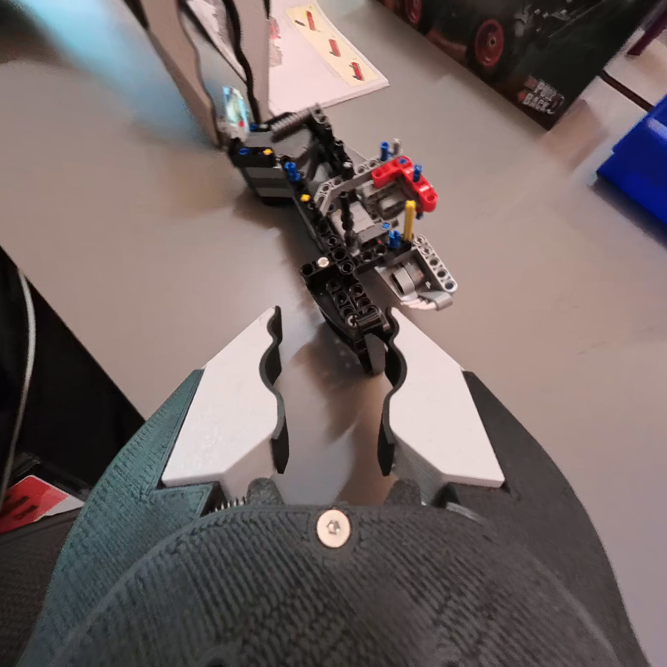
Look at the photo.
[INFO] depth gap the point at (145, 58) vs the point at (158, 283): 6 cm
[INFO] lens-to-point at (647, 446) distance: 19 cm
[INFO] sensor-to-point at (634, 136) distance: 23 cm
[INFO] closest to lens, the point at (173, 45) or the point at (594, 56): the point at (173, 45)
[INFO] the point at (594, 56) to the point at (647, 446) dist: 31 cm
